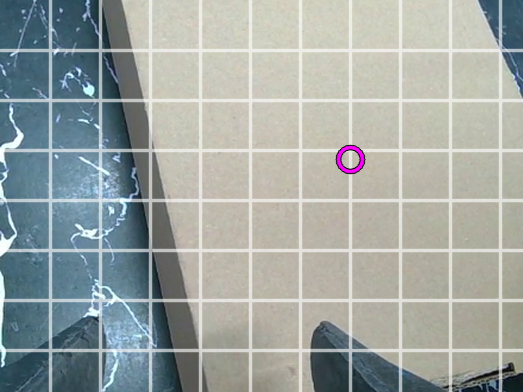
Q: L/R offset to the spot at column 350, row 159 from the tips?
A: 0.058 meters to the right
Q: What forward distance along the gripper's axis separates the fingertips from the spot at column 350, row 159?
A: 0.089 meters
